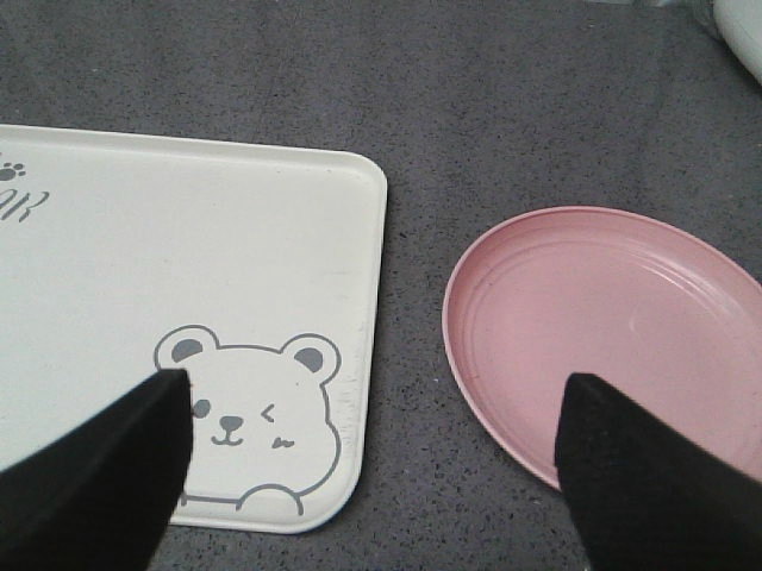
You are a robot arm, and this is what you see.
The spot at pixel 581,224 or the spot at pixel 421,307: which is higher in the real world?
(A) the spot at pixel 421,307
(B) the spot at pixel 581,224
B
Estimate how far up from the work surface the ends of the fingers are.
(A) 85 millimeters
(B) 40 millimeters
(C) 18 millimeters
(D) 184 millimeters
D
